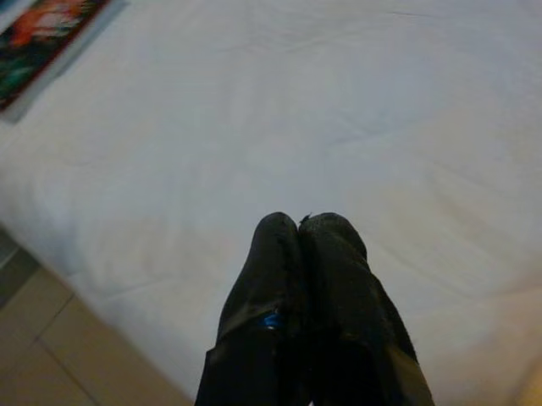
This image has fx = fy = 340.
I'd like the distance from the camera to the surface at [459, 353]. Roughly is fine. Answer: Somewhere near 6 inches.
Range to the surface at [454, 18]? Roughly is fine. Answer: 11 inches from the camera.
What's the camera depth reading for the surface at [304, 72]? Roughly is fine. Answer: Its depth is about 11 inches.
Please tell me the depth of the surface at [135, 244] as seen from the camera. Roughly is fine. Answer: Its depth is about 10 inches.
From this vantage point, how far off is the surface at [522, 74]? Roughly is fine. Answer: Looks like 9 inches.
